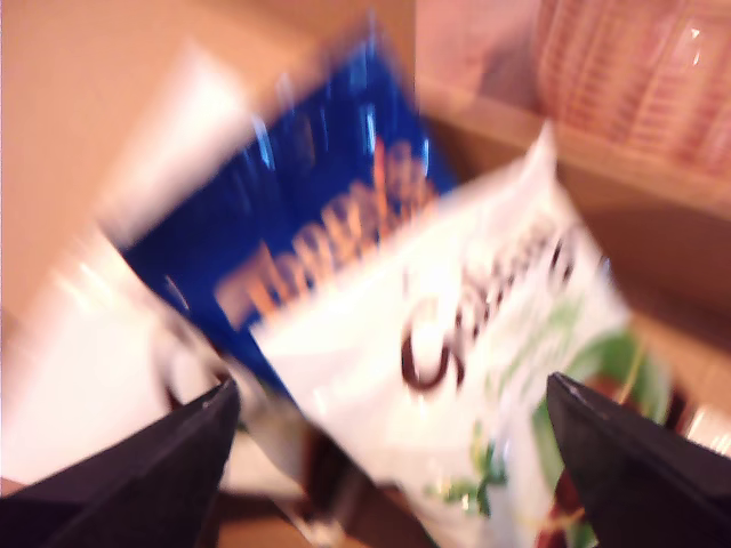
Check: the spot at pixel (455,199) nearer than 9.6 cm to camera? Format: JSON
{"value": false}
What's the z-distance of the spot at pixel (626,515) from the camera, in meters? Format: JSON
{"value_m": 0.098}
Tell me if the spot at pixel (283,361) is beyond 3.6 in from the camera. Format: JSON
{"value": true}
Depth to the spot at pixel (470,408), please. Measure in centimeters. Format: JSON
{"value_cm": 14.5}
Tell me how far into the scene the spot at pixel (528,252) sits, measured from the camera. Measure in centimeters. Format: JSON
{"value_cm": 16.4}
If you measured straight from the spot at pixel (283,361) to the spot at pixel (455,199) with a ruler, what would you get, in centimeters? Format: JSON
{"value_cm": 7.7}
